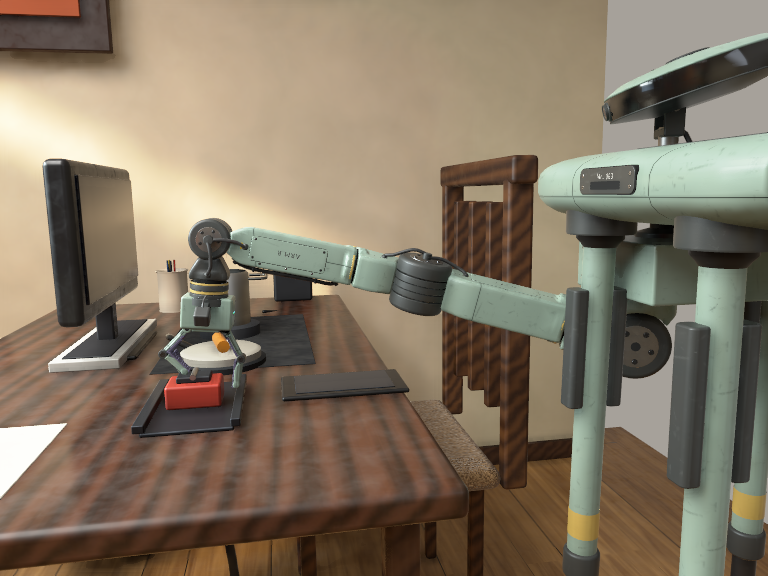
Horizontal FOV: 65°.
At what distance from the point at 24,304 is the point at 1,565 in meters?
1.748

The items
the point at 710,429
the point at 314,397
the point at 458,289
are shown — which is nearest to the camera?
the point at 710,429

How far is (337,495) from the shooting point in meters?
0.732

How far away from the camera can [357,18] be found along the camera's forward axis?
87.27 inches

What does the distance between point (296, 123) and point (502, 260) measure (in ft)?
3.921

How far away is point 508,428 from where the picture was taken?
1.377 m

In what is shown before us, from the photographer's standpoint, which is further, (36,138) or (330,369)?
(36,138)

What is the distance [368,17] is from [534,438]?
1.824 m

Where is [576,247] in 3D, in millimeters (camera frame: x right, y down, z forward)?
(796, -168, 2507)

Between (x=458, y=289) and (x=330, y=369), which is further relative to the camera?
(x=330, y=369)

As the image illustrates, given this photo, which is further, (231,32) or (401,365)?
(401,365)

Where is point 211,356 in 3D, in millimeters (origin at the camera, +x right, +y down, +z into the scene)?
(-354, 141, 1245)

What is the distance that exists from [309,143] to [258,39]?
0.400 metres

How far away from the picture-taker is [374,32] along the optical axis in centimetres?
223.5

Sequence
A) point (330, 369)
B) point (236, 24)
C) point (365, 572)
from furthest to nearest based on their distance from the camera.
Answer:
point (236, 24) > point (365, 572) > point (330, 369)

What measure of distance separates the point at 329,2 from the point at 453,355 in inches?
53.06

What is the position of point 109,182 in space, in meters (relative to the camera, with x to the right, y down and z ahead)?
(-0.639, -0.246, 1.411)

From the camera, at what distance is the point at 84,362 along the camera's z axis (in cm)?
127.1

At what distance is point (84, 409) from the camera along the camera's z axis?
3.423ft

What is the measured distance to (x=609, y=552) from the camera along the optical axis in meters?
1.936

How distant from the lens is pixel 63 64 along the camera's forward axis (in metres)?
2.067

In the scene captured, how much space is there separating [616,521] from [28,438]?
6.232 ft

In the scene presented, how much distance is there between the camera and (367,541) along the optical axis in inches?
79.44
